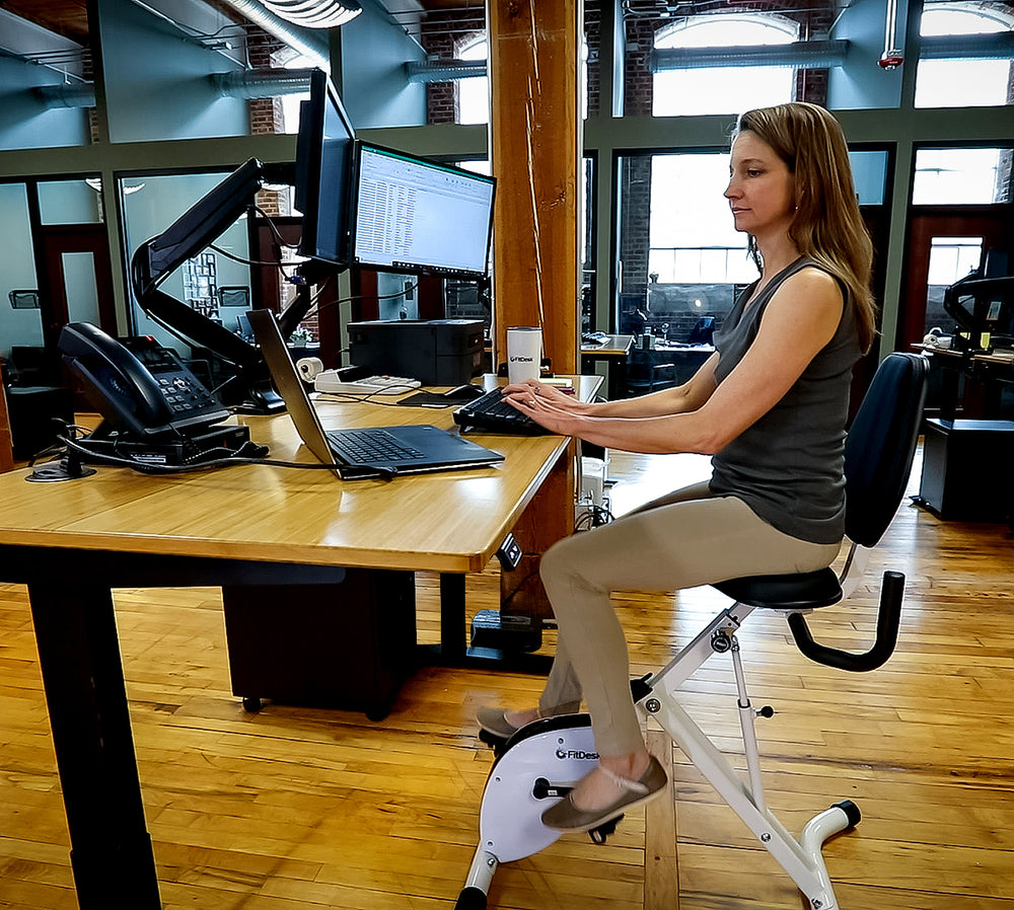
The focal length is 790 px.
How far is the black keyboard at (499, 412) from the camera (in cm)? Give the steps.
Edges: (455, 424), (544, 428)
Real span: about 17.5 cm
Apparent span = sqrt((544 - 455)^2 + (428 - 424)^2) = 89 px
Depth = focal length * real span / apparent span = 790 * 17.5 / 89 = 155.3 cm
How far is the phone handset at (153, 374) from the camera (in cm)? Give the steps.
Edges: (63, 327), (229, 416)
Real span: about 29.4 cm
Apparent span = sqrt((229 - 63)^2 + (416 - 327)^2) = 188 px
Depth = focal length * real span / apparent span = 790 * 29.4 / 188 = 123.5 cm
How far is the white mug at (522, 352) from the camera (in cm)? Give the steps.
Edges: (521, 326), (523, 382)
Real span: about 14.4 cm
Apparent span = sqrt((523 - 521)^2 + (382 - 326)^2) = 56 px
Depth = focal length * real span / apparent span = 790 * 14.4 / 56 = 203.1 cm
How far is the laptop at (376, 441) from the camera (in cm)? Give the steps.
Edges: (253, 311), (500, 464)
Real span: about 45.0 cm
Apparent span = sqrt((500 - 253)^2 + (464 - 311)^2) = 291 px
Depth = focal length * real span / apparent span = 790 * 45.0 / 291 = 122.2 cm
